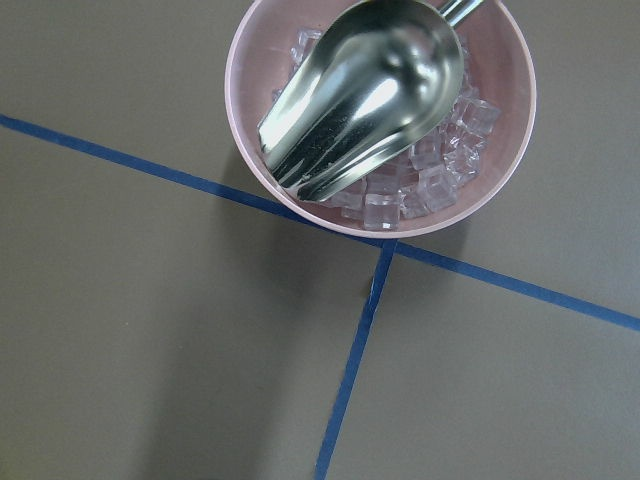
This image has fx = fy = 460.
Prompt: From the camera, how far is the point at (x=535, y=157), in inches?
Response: 15.4 in

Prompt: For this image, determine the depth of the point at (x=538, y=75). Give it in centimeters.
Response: 40.3 cm

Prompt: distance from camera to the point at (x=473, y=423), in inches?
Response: 14.2 in

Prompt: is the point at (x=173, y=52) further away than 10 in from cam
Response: yep

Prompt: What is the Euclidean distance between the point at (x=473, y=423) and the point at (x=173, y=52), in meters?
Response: 0.394 m

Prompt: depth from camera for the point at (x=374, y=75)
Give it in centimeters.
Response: 30.8 cm

